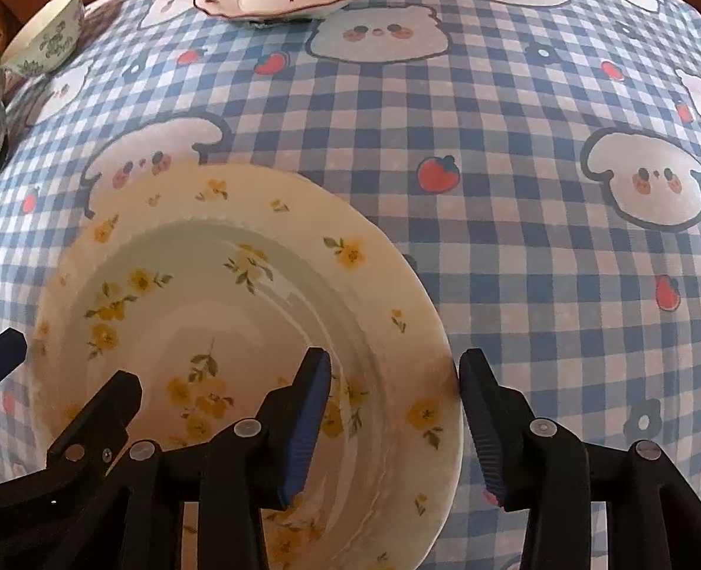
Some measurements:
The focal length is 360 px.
The spot at (379,284) nearer to the lens than the spot at (210,413)?
Yes.
Measure the spot at (420,479) to the spot at (383,483), straight line. Use m. Leave out the unit.
0.013
How much deeper does the spot at (469,156) sit in the image than the spot at (383,483) (m)? Leave out the unit.
0.073
What's the straight distance from the spot at (370,513) over to the spot at (210,413) (m)? Leave out the unit.
0.082
Need depth of the spot at (364,273) from the camera. Use m. Leave out the unit.
0.127
Could you estimate how far the spot at (370,513) is from the camera (m)? Leave out the unit.
0.107
Give me the range from the camera to the spot at (420,479). Use m. Leave out the unit.
0.106
